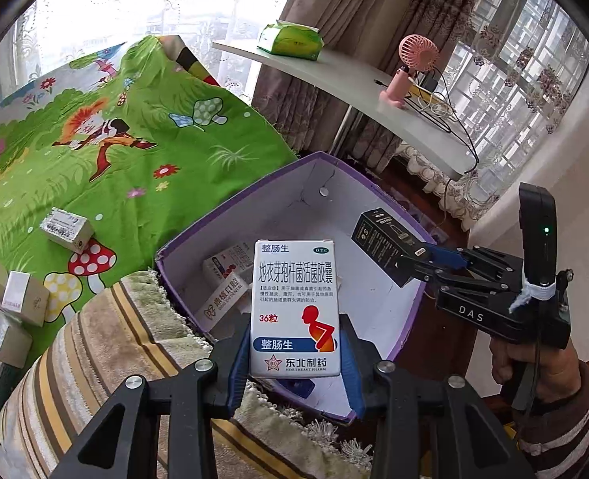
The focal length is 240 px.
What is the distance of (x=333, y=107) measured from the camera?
1101mm

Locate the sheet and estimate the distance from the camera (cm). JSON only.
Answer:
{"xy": [123, 203], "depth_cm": 23.6}

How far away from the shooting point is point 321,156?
38.1 centimetres

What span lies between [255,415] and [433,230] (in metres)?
1.734

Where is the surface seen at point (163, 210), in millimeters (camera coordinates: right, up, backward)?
(-144, 34, -240)

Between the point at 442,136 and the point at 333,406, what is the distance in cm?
57.0

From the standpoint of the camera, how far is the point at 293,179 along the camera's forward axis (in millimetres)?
374

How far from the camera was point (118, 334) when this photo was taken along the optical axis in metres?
0.115

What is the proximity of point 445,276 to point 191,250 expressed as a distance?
0.831 feet

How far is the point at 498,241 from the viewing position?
38.01 inches

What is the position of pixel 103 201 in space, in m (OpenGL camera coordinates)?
(-0.235, 0.052, -0.230)

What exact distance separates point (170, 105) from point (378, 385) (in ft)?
1.498

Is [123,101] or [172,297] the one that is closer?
[172,297]

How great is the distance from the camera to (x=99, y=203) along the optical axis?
226 millimetres

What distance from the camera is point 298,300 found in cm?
10.8

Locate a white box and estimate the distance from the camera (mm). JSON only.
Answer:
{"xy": [295, 310], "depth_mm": 106}

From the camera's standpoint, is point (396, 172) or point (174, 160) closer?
point (174, 160)

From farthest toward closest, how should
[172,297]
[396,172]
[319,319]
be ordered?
[396,172] → [172,297] → [319,319]

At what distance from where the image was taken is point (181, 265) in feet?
0.831
